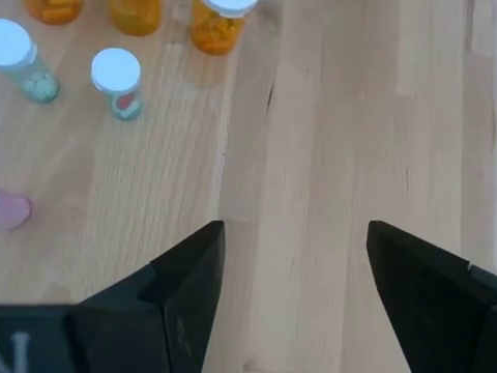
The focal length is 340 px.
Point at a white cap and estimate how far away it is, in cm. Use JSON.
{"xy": [114, 65], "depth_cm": 19.2}
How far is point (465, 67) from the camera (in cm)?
41.5
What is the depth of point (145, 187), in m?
0.246
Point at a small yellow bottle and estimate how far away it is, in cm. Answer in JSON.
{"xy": [217, 15], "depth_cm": 22.5}
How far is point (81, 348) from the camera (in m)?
0.041
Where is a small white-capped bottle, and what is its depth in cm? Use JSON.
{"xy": [4, 46], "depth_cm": 17.7}
